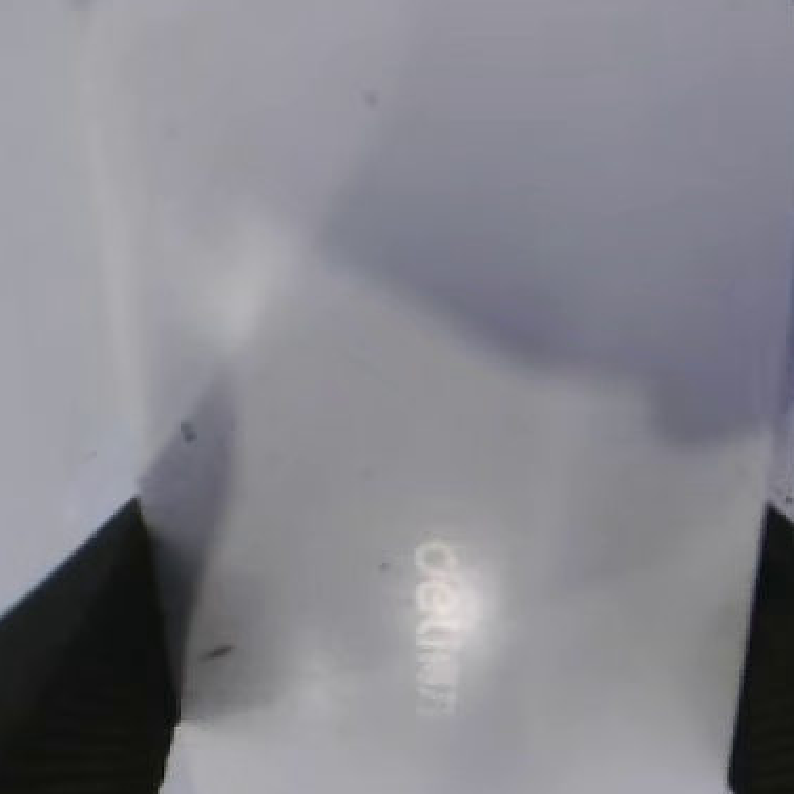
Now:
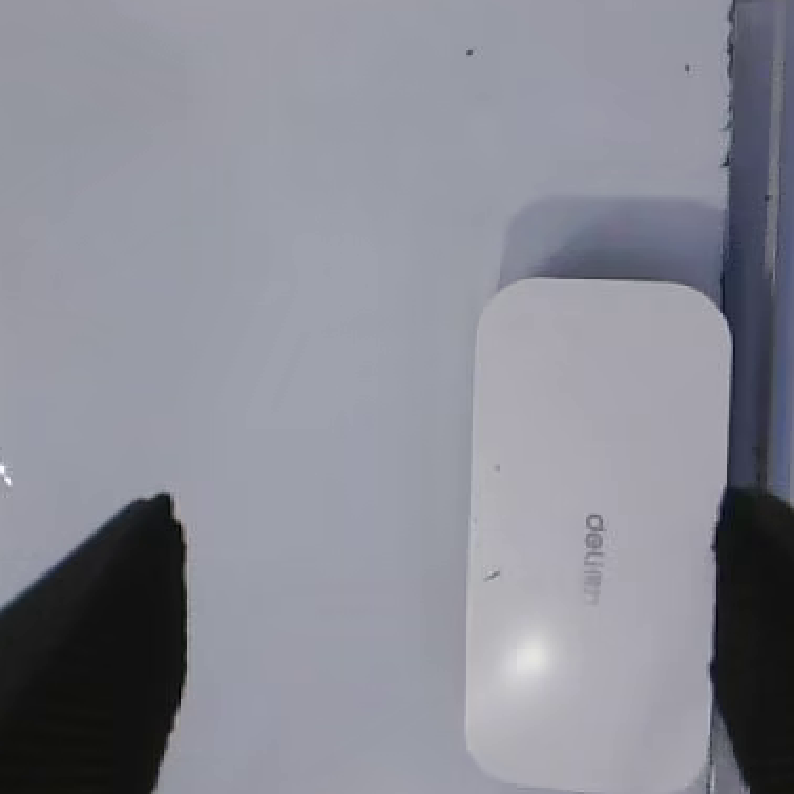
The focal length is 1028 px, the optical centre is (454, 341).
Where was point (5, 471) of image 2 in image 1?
out of view
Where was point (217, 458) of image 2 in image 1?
out of view
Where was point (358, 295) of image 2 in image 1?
out of view
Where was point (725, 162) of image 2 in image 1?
out of view
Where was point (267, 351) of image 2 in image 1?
out of view
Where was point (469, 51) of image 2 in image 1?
out of view
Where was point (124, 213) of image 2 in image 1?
out of view
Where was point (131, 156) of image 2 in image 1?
out of view
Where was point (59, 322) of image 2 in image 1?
out of view
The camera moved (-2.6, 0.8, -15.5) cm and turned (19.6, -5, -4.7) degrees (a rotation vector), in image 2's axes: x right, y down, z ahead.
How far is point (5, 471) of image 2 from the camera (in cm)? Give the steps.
In image 1: out of view, so can't triangulate
Depth ≈ 29.8 cm
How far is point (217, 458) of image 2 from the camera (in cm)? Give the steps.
In image 1: out of view, so can't triangulate
Depth ≈ 29.0 cm
